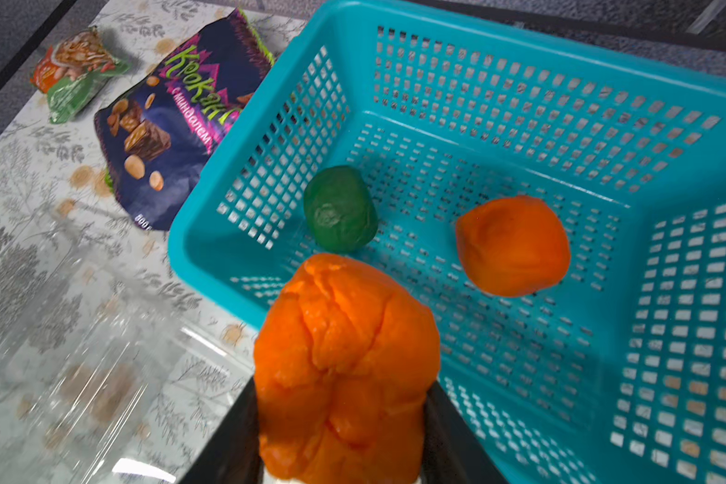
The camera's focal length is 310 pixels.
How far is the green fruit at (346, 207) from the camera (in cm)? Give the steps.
Real span ≈ 5.4 cm
Endpoints: (306, 221), (371, 199)
Span in the image = √((371 − 306)² + (221 − 199)²) = 69 px
Distance = focal length × real span / span in the image = 310 × 5.4 / 69 = 24.3 cm
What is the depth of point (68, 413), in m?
0.282
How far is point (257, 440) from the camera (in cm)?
8.1
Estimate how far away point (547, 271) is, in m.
0.211
